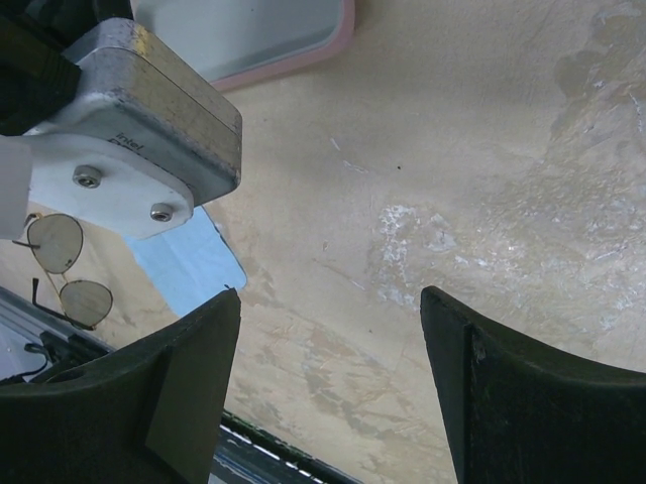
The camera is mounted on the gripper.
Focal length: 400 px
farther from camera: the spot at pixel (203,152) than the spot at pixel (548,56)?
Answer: no
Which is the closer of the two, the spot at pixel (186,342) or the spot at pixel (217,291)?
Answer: spot at pixel (186,342)
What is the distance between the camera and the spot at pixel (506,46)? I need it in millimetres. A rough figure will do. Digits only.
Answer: 182
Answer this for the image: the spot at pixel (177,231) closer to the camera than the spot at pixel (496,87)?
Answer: no
